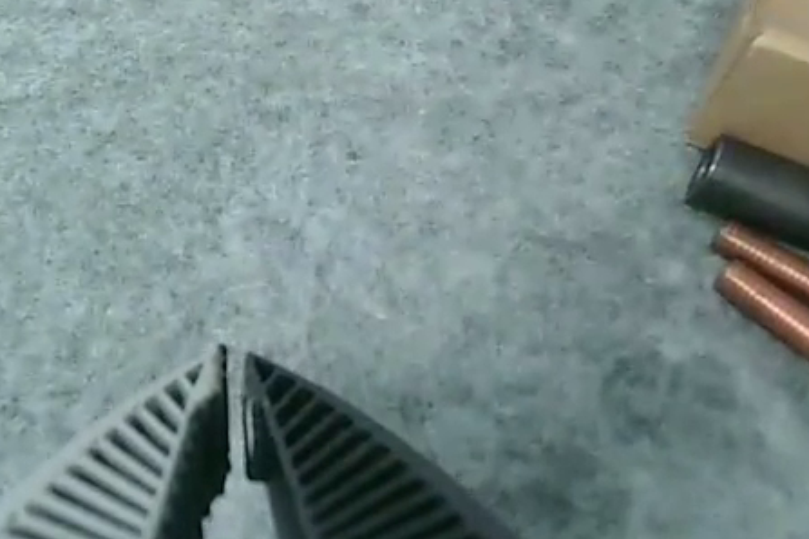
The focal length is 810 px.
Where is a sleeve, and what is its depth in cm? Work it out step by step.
Pixel: (777, 192)
Opposite edges: (765, 232), (792, 161)
Span in pixels = √((792 − 765)² + (232 − 161)²) = 76 px
Actual span ≈ 1.7 cm
Distance from the camera = focal length × actual span ÷ span in pixels = 810 × 1.7 ÷ 76 = 18.1 cm
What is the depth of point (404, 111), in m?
0.220
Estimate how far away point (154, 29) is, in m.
0.245
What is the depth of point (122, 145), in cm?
22.4
